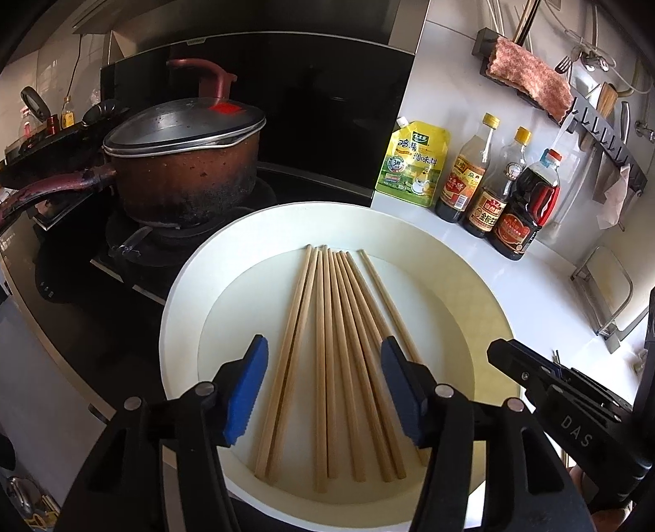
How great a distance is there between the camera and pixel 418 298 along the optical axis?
27.6 centimetres

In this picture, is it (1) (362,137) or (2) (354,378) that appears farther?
(1) (362,137)

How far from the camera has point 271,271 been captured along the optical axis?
0.260 metres

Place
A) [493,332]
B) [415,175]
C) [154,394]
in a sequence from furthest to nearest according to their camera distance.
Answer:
[415,175] → [493,332] → [154,394]

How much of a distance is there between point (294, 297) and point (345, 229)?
103mm

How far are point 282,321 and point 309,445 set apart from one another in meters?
0.109

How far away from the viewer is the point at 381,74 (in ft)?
1.116

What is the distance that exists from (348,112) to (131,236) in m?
0.395

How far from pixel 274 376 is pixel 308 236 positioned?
160mm

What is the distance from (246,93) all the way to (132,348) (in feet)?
1.579

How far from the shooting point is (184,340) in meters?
0.157

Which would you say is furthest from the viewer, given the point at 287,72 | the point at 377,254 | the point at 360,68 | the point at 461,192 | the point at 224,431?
the point at 461,192

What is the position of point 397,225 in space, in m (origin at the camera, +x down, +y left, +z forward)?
(-0.046, -0.079, 0.281)

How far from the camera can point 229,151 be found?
210 mm

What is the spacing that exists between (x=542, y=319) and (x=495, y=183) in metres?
0.281

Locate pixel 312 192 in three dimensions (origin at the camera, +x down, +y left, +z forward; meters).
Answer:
(-0.136, 0.028, 0.461)

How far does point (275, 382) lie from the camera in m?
0.174

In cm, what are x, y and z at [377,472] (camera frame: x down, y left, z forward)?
(14.7, -3.6, 13.6)

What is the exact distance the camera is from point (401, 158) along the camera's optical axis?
0.475 meters

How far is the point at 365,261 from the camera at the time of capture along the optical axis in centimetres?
29.7

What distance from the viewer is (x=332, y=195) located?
18.35 inches

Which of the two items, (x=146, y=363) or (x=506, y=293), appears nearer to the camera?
(x=146, y=363)

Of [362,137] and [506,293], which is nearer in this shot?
[506,293]
